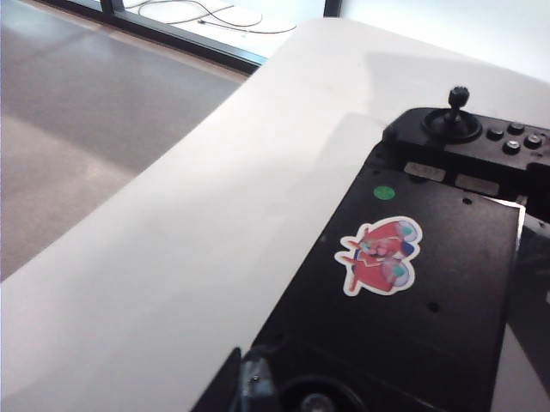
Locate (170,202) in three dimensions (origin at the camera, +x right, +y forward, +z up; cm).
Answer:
(-6.3, 22.0, 0.2)

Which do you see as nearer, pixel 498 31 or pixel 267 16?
pixel 498 31

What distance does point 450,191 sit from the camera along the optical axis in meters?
0.19

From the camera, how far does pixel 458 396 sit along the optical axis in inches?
4.79

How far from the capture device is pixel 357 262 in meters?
0.16

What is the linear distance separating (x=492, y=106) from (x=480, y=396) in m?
0.28

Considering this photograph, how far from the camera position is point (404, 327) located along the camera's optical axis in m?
0.14

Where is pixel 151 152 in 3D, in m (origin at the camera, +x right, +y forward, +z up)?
(-0.424, 1.268, 0.177)

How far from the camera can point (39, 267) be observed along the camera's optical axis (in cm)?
18.4

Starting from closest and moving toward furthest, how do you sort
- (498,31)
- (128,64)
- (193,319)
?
(193,319)
(498,31)
(128,64)

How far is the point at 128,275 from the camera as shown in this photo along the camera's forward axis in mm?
187

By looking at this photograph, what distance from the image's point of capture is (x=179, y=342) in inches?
6.58

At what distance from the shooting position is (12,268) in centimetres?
94.2

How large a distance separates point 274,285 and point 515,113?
265 mm

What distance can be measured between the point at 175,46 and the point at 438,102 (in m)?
1.63

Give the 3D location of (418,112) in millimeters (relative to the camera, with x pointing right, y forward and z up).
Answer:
(80, 231, 56)

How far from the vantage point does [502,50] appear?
1.09 meters

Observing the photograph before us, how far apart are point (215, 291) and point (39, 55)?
182.9 centimetres

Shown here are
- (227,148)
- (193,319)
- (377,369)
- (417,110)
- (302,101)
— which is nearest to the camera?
(377,369)

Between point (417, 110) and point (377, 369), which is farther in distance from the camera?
point (417, 110)

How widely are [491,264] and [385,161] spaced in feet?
0.27

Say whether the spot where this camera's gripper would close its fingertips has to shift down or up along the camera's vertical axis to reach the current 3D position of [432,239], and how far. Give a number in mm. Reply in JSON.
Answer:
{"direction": "up", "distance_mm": 24}

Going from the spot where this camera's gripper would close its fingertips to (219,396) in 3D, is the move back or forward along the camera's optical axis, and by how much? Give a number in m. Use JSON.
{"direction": "back", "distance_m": 0.017}

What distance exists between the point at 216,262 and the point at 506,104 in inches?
11.31

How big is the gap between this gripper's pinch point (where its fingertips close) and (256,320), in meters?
0.08

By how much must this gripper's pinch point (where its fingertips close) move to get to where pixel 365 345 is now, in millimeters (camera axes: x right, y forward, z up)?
(37, 36, -8)

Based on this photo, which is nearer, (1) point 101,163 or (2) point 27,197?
(2) point 27,197
